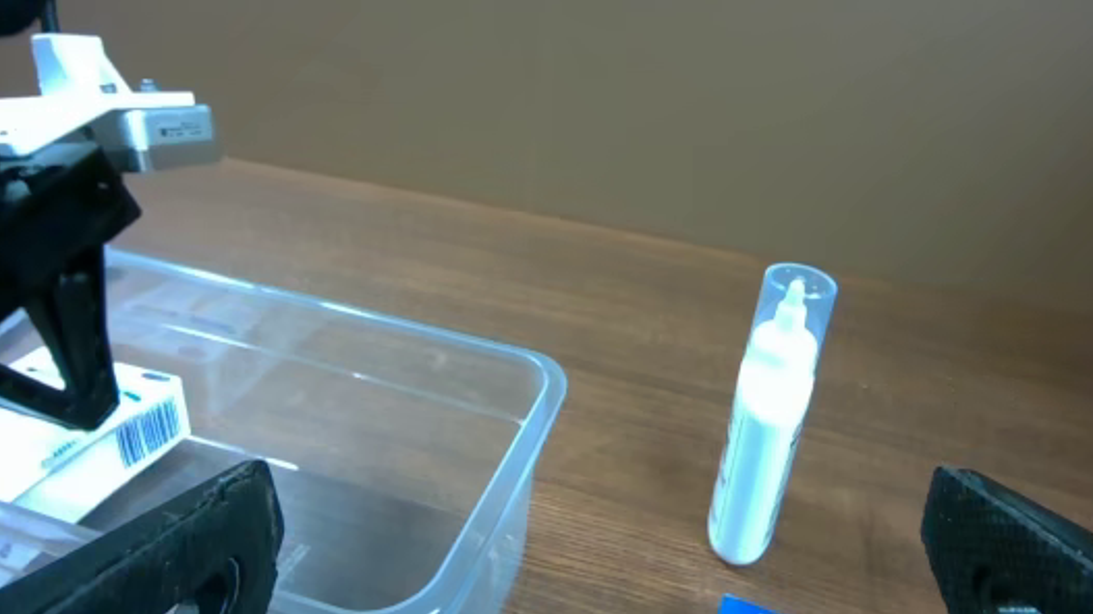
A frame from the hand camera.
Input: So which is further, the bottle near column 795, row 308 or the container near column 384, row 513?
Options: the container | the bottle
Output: the container
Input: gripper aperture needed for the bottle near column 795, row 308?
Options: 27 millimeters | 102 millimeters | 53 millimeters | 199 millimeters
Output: 27 millimeters
